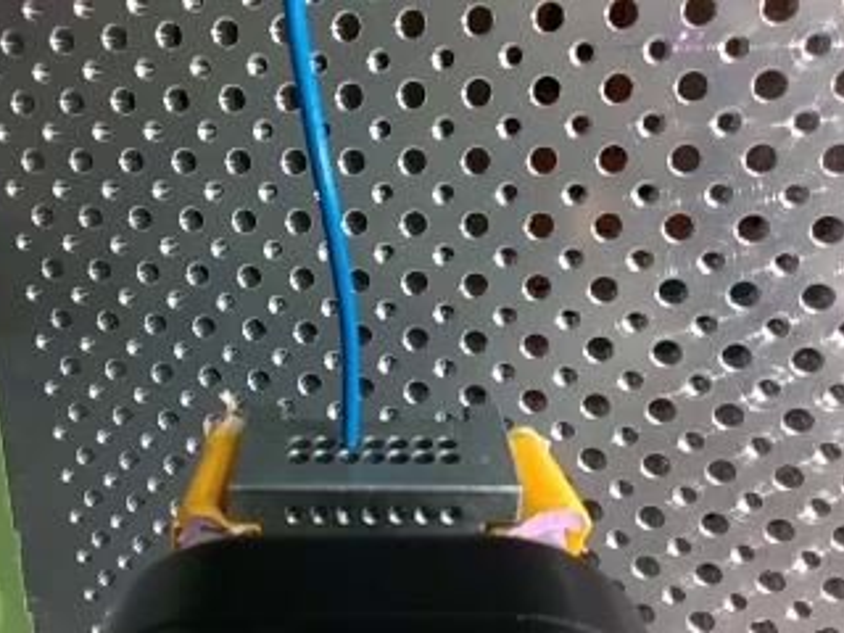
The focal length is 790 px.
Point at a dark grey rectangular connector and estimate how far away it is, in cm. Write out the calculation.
Position in the image: (425, 481)
Edges: (236, 469), (515, 469)
Apparent size = 515 - 236 = 279 px
True size ~ 4.0 cm
Depth = focal length * true size / apparent size = 790 * 4.0 / 279 = 11.3 cm
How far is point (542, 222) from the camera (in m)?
0.252
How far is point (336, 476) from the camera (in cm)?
11.1
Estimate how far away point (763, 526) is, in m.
0.265
